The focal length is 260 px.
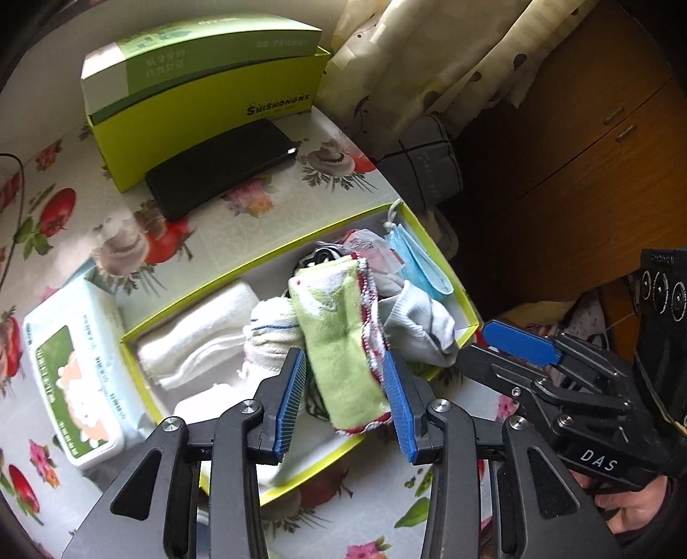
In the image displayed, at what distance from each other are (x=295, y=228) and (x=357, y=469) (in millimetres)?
231

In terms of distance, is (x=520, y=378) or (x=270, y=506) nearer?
(x=520, y=378)

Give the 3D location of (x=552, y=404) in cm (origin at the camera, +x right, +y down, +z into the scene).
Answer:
(9.4, 5.2, 8.1)

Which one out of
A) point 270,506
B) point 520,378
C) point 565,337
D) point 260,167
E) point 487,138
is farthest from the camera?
point 487,138

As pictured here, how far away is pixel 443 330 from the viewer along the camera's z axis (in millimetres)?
185

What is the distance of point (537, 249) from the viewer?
72.5 cm

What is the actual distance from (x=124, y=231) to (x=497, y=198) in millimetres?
963

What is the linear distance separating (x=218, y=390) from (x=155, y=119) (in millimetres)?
241

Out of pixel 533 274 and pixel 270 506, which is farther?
pixel 533 274

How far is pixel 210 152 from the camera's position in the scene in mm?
231

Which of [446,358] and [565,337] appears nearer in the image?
[565,337]

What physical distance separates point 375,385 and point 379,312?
0.057 m

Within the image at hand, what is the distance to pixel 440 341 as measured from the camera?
186 mm

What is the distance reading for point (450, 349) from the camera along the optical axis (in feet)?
0.642

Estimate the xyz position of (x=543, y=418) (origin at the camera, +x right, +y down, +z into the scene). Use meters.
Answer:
(0.084, 0.054, 0.076)

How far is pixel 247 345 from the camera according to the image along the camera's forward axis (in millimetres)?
165

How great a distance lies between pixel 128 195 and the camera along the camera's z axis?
19.6 centimetres

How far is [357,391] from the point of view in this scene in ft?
0.522

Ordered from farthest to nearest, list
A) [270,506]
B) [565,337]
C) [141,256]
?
[141,256] > [270,506] > [565,337]

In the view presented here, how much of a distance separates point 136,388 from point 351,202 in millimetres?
264

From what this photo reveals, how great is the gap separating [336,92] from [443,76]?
168 mm

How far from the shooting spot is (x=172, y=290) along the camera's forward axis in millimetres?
191

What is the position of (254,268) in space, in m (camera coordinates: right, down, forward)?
(-0.066, -0.016, 0.193)
